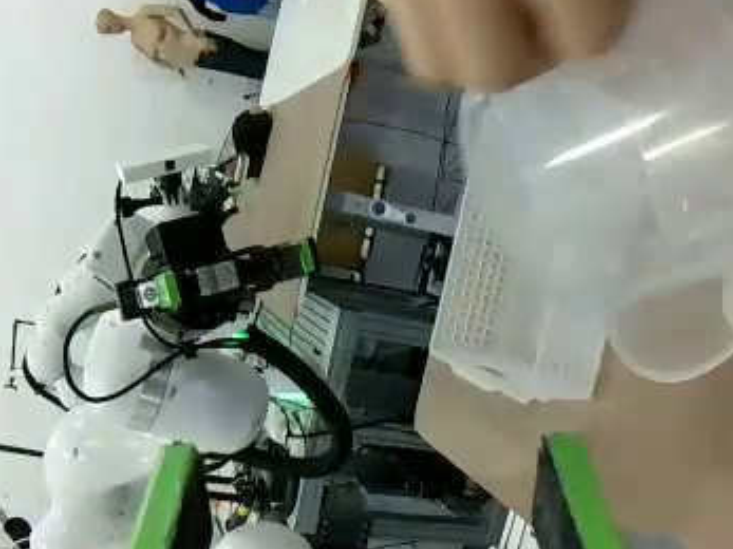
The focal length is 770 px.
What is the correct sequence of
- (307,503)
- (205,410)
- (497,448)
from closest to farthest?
(205,410)
(497,448)
(307,503)

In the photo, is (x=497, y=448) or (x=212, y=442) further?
(x=497, y=448)

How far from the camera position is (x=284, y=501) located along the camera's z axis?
1.964m

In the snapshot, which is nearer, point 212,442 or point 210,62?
point 212,442

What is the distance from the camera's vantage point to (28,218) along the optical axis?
380.1 cm

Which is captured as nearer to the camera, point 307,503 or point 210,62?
point 307,503

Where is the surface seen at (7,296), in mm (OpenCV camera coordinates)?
(-1917, 120, 3791)

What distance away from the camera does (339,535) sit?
76.63 inches

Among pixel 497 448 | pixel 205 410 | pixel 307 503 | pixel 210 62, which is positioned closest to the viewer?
pixel 205 410

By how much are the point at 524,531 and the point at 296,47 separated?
1.817 metres

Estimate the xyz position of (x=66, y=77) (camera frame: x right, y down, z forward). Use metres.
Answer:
(-1.606, -1.064, 3.809)

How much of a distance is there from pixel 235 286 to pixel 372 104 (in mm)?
3018

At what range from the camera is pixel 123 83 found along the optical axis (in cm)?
392.0

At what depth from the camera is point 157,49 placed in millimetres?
3893

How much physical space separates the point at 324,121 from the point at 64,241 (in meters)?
2.539

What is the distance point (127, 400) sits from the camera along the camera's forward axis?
26.19 inches

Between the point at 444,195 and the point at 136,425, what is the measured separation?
2887 mm

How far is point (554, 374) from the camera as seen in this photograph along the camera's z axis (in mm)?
645

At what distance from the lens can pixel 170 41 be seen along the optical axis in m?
3.909

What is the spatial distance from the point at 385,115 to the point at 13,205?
2013mm

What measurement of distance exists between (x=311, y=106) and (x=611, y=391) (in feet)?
5.007

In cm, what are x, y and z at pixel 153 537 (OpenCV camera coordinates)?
(-3.4, 4.2, 11.4)

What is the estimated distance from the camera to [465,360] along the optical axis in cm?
78.3
